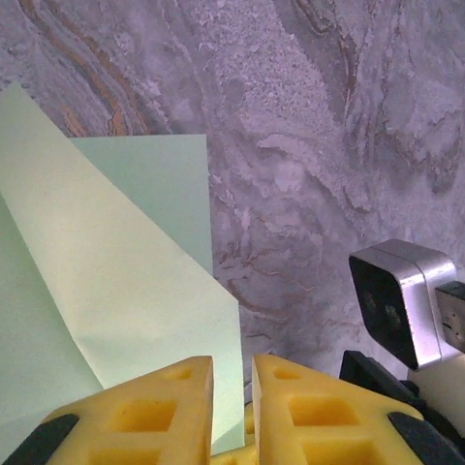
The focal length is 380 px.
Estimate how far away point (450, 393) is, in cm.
14.8
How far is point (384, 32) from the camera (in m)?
0.247
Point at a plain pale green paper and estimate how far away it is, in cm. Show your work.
Pixel: (141, 309)
Edges: (66, 324), (160, 228)
Apparent span = √((160 - 66)² + (324 - 228)²) = 134 px
Real span ≈ 3.7 cm
Depth = focal length · real span / apparent span = 380 · 3.7 / 134 = 10.5 cm
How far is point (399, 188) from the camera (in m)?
0.286
